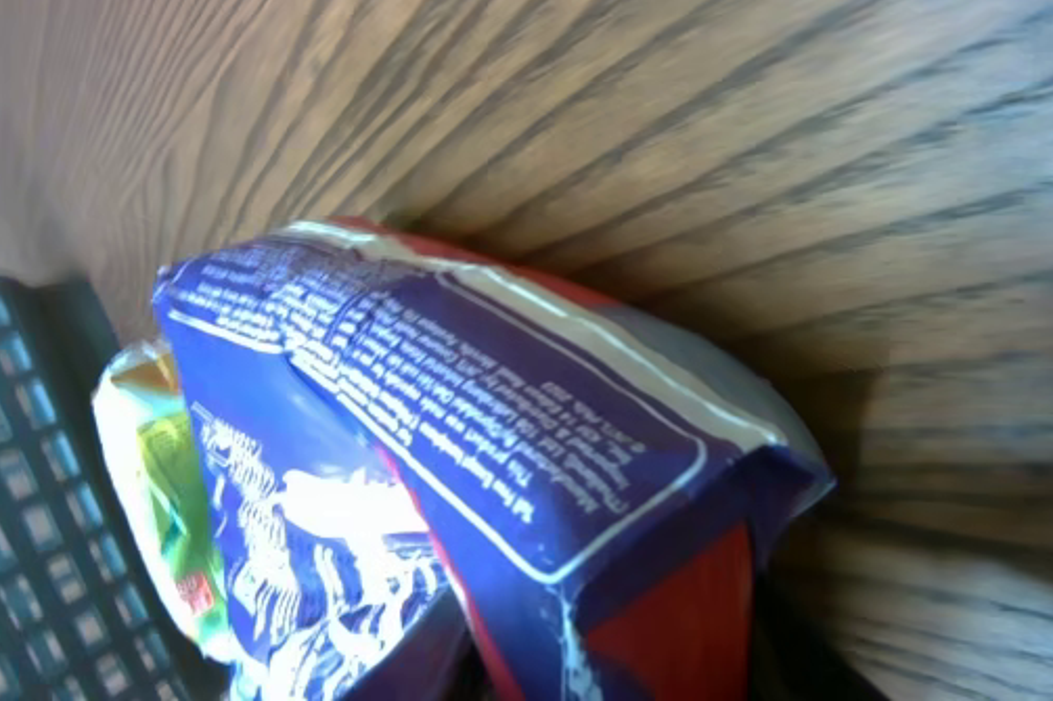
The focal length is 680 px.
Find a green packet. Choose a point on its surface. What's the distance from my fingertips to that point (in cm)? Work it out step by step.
Where the fingertips would meet: at (614, 570), depth: about 9.5 cm
Green packet: at (149, 450), depth: about 25.3 cm
Forward = object depth - fingertip depth = 25.3 - 9.5 = 15.8 cm
Right of the fingertips: about -17.5 cm
Down from the fingertips: about 1.4 cm
Total distance = sqrt(forward^2 + right^2 + down^2) = sqrt(15.8^2 + (-17.5)^2 + 1.4^2) = 23.6 cm
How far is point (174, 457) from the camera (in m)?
0.26
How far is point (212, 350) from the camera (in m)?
0.11
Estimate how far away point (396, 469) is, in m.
0.08
